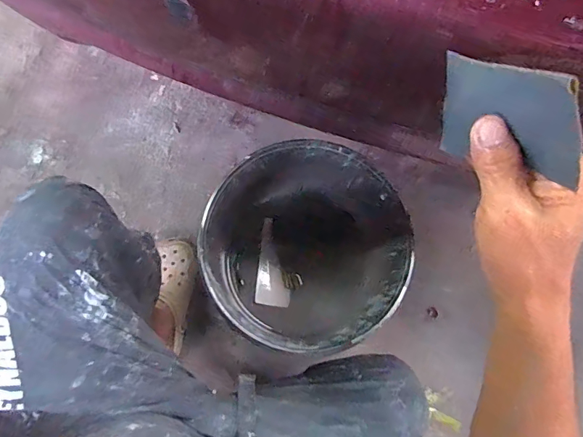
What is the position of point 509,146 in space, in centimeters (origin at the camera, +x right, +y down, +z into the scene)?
(13.0, -4.4, 25.7)

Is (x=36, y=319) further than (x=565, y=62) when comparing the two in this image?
Yes

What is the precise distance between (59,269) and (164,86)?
66.1cm

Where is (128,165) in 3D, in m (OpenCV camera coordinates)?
(-0.369, -0.120, 0.906)

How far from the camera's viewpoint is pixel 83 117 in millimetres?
931

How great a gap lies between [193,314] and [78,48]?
703 millimetres

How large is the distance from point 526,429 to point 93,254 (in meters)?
0.414

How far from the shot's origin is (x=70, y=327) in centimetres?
43.4

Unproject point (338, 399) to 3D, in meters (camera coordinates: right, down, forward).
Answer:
(0.064, 0.251, 0.595)

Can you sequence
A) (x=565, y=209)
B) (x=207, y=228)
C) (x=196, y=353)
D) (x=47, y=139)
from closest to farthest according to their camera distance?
1. (x=565, y=209)
2. (x=207, y=228)
3. (x=196, y=353)
4. (x=47, y=139)

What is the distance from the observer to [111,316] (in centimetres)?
46.4

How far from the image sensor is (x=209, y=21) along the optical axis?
1.149 ft

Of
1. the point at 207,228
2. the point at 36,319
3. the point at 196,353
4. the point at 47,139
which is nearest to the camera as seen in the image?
the point at 36,319

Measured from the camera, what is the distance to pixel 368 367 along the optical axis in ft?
2.155

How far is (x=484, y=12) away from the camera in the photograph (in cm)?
27.9

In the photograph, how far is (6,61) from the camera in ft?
3.062

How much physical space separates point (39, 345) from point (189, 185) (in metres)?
0.526

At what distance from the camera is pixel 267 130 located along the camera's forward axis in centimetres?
91.6

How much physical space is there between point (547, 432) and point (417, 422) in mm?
348

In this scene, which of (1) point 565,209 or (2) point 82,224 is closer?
(1) point 565,209

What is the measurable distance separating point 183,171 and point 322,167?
334 mm

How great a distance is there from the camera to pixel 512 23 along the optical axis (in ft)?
0.917

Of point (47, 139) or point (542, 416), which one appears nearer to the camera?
point (542, 416)
